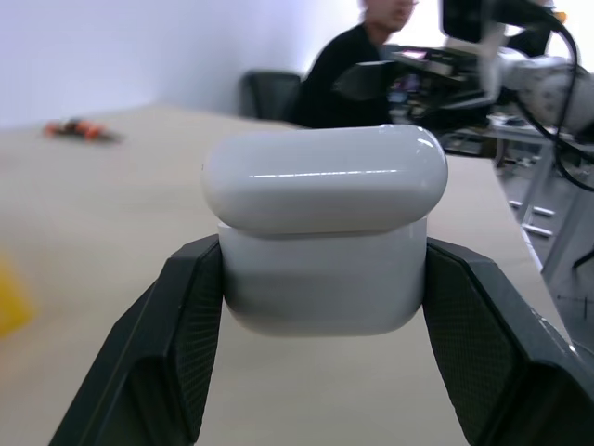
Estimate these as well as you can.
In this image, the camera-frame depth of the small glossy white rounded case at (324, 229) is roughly 79 mm.
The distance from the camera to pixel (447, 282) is 81 mm.
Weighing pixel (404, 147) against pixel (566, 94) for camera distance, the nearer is pixel (404, 147).
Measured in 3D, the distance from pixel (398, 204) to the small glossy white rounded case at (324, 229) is 16 mm.
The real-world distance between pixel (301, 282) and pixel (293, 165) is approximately 28 mm.
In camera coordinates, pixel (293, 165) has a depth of 75 mm.
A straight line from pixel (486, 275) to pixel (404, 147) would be 30 mm long.
